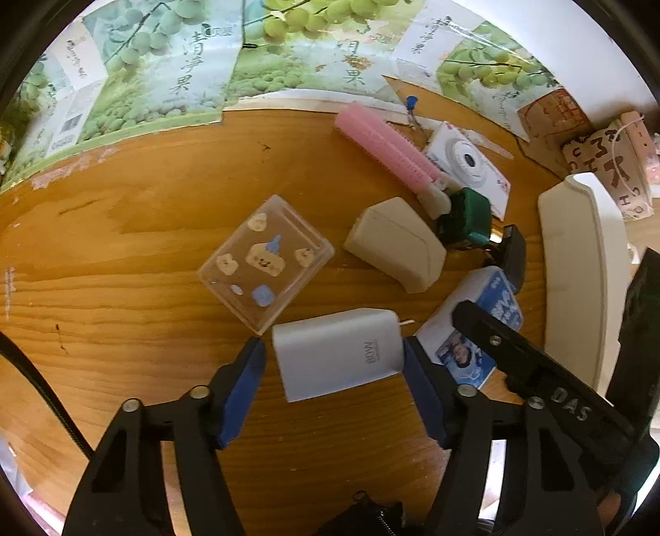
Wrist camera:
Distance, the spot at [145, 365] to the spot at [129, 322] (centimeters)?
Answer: The distance of the spot at [145, 365] from the spot at [129, 322] is about 3.0 cm.
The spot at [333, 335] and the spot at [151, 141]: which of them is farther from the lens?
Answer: Measured from the camera, the farther of the spot at [333, 335] and the spot at [151, 141] is the spot at [151, 141].
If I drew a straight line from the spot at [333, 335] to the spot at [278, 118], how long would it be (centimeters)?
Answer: A string stretched from the spot at [333, 335] to the spot at [278, 118] would measure 15.8 cm.
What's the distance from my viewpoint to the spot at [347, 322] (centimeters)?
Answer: The depth of the spot at [347, 322] is 10.6 cm.
